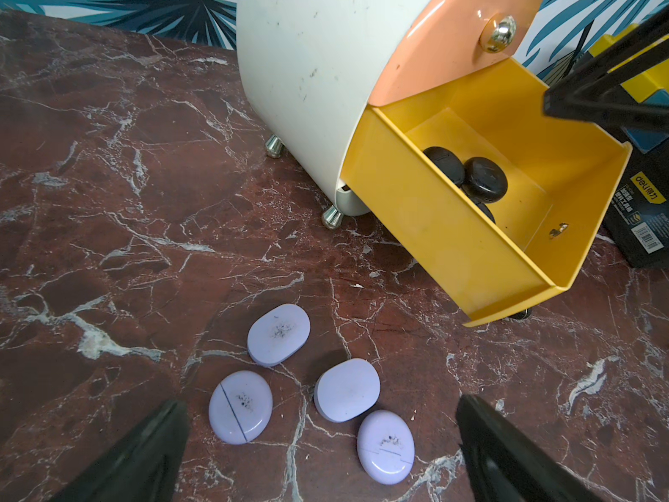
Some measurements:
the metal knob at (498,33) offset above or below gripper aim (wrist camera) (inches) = up: 4.9
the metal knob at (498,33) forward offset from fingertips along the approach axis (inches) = 7.2
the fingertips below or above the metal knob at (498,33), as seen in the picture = below
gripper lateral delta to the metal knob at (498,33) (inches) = right: 5.0
